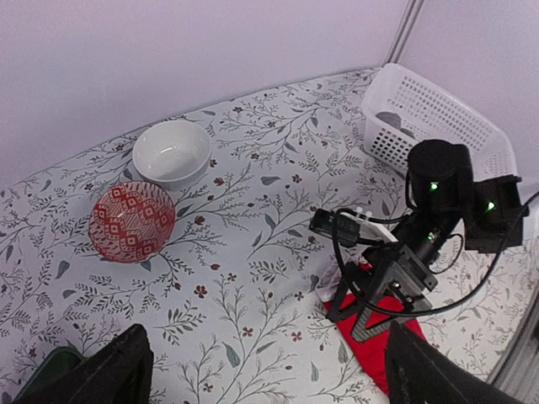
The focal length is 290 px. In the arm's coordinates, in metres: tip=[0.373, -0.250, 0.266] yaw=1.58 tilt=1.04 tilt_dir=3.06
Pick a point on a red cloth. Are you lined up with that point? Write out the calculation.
Red cloth: at (369, 353)
Spot straight below the gripper: (236, 361)
Gap right in the picture: about 0.168 m
Gap up in the picture: about 0.002 m
Picture right, in the arm's axes = (cos(yaw), sin(yaw)) = (cos(1.58), sin(1.58)) = (-0.009, 1.000)
Picture up, in the arm's axes = (-sin(yaw), cos(yaw)) = (-1.000, -0.009)
Move = gap right * picture right + gap up * picture up = 0.168 * (-0.009, 1.000) + 0.002 * (-1.000, -0.009) = (-0.004, 0.168) m
New position = tip + move = (0.373, -0.250) + (-0.004, 0.168) = (0.369, -0.082) m
Length of the move = sqrt((-0.004)^2 + 0.168^2) = 0.168 m
Lined up (within 0.02 m)? 0.168 >= 0.02, so no
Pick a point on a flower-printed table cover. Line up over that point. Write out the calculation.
Flower-printed table cover: at (229, 309)
Spot straight below the gripper: (236, 361)
Gap right in the picture: about -0.011 m
Gap up in the picture: about 0.066 m
Picture right, in the arm's axes = (cos(yaw), sin(yaw)) = (cos(1.58), sin(1.58)) = (-0.009, 1.000)
Picture up, in the arm's axes = (-sin(yaw), cos(yaw)) = (-1.000, -0.009)
Move = gap right * picture right + gap up * picture up = -0.011 * (-0.009, 1.000) + 0.066 * (-1.000, -0.009) = (-0.066, -0.012) m
New position = tip + move = (0.373, -0.250) + (-0.066, -0.012) = (0.307, -0.262) m
Length of the move = sqrt((-0.066)^2 + (-0.012)^2) = 0.067 m
Lined up already (within 0.02 m)? 0.067 >= 0.02, so no
